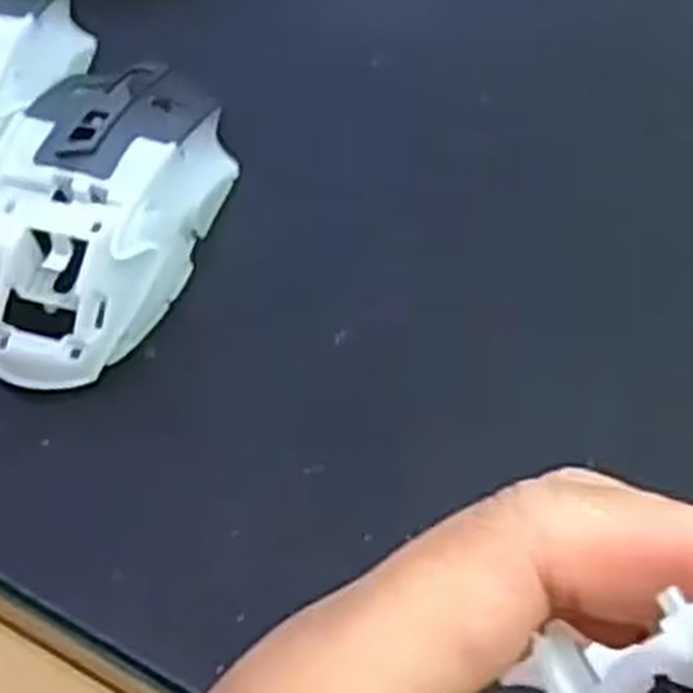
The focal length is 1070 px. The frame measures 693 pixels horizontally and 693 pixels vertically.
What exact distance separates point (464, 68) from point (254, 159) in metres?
0.087

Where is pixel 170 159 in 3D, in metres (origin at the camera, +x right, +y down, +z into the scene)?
(-0.055, -0.059, 0.331)

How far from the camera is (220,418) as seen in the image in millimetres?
331

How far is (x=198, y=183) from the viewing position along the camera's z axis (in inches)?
13.32

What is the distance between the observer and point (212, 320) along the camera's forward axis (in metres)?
0.338

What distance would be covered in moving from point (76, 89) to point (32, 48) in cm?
2.3

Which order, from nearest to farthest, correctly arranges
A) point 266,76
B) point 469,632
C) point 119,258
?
point 469,632 < point 119,258 < point 266,76

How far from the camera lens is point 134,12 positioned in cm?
39.5

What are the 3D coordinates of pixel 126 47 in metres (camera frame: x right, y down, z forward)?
(-0.082, -0.112, 0.388)

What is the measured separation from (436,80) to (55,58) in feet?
0.445

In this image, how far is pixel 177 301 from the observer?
0.338 m

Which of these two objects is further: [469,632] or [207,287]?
[207,287]

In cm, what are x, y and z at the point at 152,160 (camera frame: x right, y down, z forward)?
(-6.0, -5.8, 32.6)

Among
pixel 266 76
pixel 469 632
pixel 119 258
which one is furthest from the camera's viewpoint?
pixel 266 76

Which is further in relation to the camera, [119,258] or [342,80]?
[342,80]

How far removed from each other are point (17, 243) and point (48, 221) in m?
0.011

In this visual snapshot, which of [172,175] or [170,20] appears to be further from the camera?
[170,20]

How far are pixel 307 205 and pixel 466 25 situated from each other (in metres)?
0.099

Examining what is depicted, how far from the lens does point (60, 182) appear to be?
0.317 m

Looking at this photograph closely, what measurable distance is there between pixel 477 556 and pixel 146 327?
8.32 inches

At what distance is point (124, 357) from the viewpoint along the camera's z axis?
327 millimetres

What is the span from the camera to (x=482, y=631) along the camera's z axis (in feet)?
0.436

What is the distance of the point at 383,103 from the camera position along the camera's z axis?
0.376 meters
